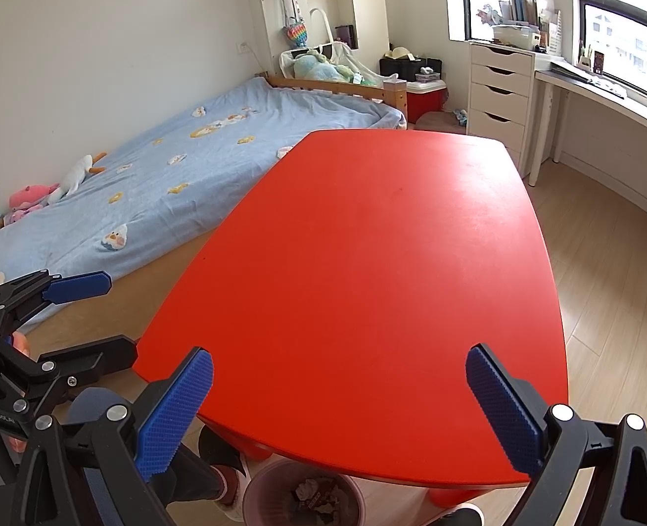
For this image, is the surface at 521,60 less than 2200 mm away from the camera? Write 1 for yes and 0 for no. 1
How far does the surface at 180,403 lie from the point of view of this shot in millimeters? A rough figure will do. Around 84 mm.
How far into the scene is the surface at 549,243, counting from the camera in millimeters? A rough figure will do. That's 963 mm.
Now find how far the surface at 180,403 is from the surface at 498,410. Report lengths in millimeters. A rough figure will do. It's about 103 mm.
which is nearer, the surface at 542,339 or the surface at 498,410 Going with the surface at 498,410.
